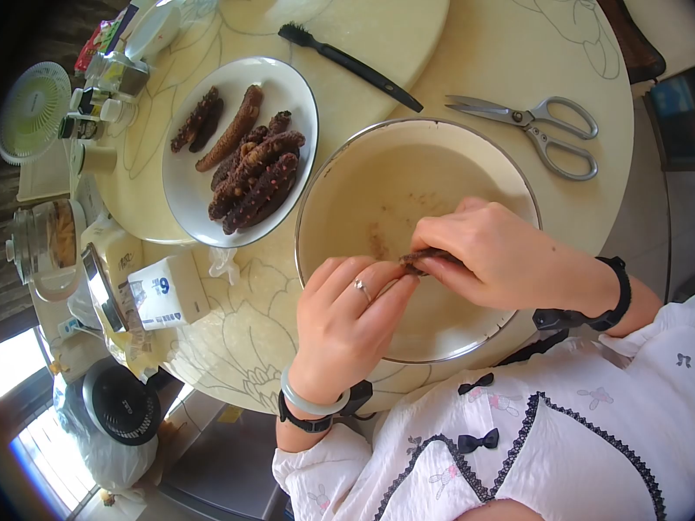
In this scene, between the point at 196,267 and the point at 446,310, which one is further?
the point at 196,267

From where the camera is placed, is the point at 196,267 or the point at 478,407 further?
the point at 196,267

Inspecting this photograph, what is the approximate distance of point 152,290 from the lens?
0.976ft

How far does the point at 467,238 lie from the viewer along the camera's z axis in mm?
158

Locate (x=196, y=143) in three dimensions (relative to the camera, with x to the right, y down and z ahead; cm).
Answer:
(-16.9, -12.5, 24.0)

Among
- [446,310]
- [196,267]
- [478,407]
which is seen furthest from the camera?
[196,267]

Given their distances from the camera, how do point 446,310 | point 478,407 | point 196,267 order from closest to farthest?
point 478,407, point 446,310, point 196,267

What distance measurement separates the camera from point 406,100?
0.21 m

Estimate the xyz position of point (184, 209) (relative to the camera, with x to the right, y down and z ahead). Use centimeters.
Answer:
(-17.7, -5.3, 24.5)

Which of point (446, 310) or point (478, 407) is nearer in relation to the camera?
point (478, 407)

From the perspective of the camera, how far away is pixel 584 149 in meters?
0.20

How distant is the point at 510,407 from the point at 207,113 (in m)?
0.41

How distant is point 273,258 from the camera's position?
0.31 m

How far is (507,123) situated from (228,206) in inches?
11.61

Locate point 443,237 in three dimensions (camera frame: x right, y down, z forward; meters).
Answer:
(0.064, -0.016, 0.170)

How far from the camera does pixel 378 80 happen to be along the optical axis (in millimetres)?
206

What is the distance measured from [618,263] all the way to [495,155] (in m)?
0.15

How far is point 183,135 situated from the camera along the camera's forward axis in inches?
8.63

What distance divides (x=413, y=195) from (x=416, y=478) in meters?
0.27

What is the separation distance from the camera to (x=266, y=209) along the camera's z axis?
0.23m

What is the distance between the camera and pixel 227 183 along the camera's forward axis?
0.682 feet

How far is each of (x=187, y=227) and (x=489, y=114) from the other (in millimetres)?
339

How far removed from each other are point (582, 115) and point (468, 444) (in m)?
0.39
